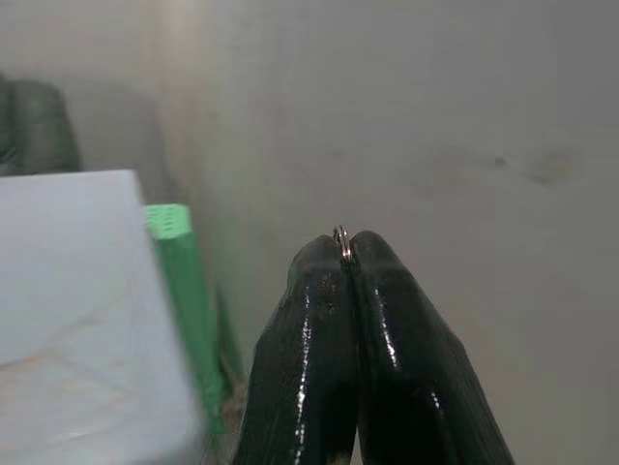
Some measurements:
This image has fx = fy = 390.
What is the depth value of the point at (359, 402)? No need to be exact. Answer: Looks like 0.07 metres.
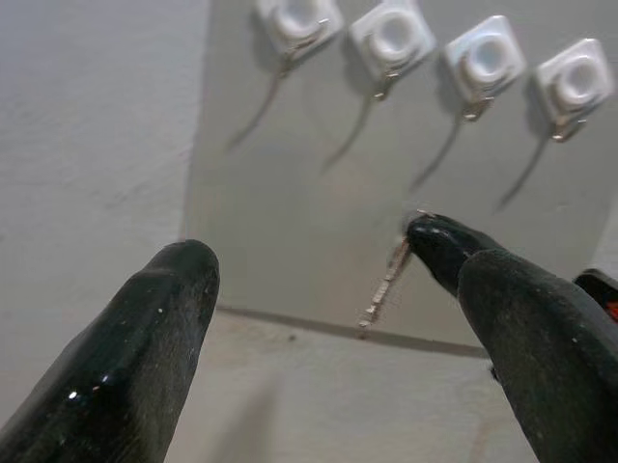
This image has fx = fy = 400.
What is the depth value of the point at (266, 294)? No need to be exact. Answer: Looks like 0.29 metres.
